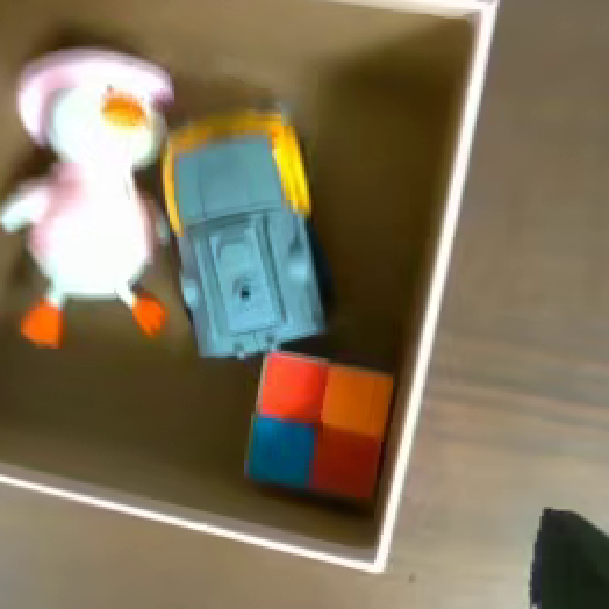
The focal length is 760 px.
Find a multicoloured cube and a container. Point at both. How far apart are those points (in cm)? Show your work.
Multicoloured cube: pixel (324, 403), depth ≈ 28.8 cm
Container: pixel (101, 421), depth ≈ 35.4 cm
Gap in the image plane ≈ 9.9 cm
Depth gap = 35.4 - 28.8 = 6.6 cm
Total distance = sqrt(gap in the image plane^2 + depth gap^2) = sqrt(9.9^2 + 6.6^2) = 11.9 cm
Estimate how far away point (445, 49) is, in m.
0.276
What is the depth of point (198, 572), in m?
0.348
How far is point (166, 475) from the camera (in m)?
0.303
